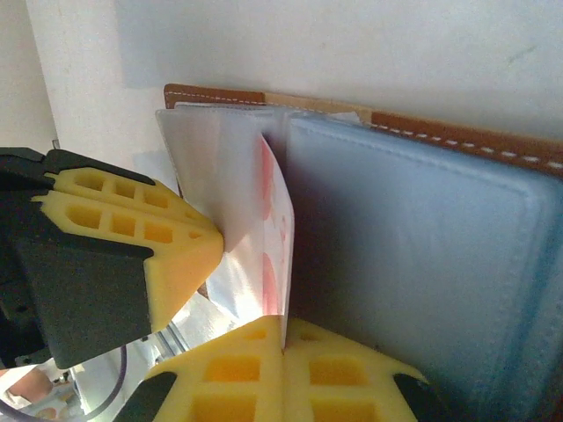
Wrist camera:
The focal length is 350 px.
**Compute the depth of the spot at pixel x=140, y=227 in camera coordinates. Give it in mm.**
117

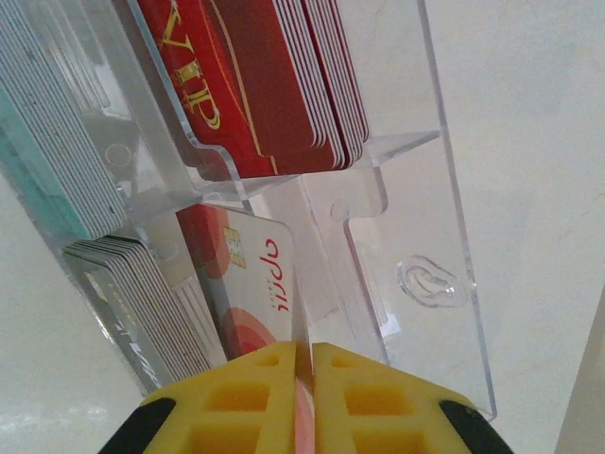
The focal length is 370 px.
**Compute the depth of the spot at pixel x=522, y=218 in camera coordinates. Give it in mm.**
282

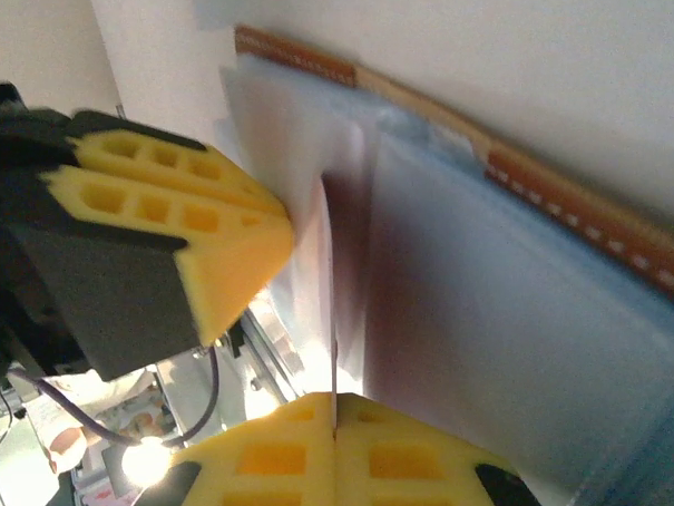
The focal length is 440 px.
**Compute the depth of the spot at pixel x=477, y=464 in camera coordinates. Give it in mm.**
63

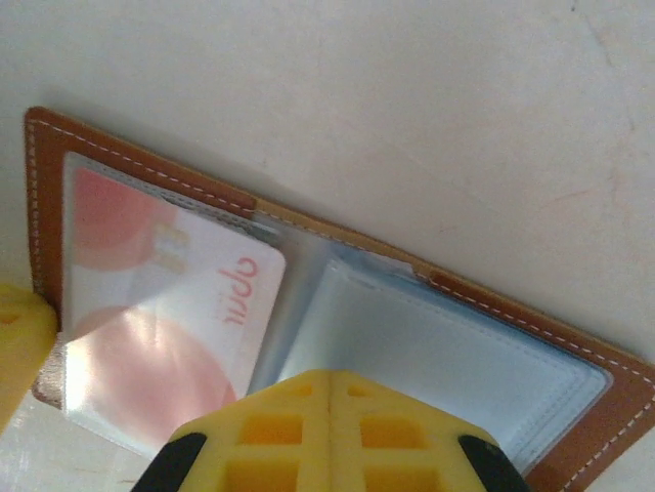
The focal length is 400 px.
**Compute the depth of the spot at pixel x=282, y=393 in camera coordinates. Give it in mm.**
78

